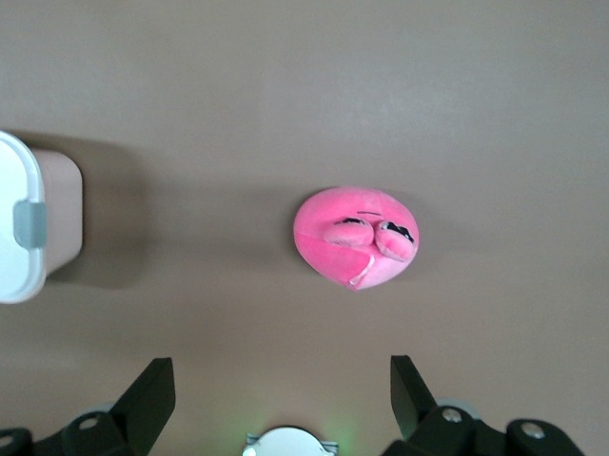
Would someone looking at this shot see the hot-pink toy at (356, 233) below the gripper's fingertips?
no
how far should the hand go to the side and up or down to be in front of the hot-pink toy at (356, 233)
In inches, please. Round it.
3 right; 1 up
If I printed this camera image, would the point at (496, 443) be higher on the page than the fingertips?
no
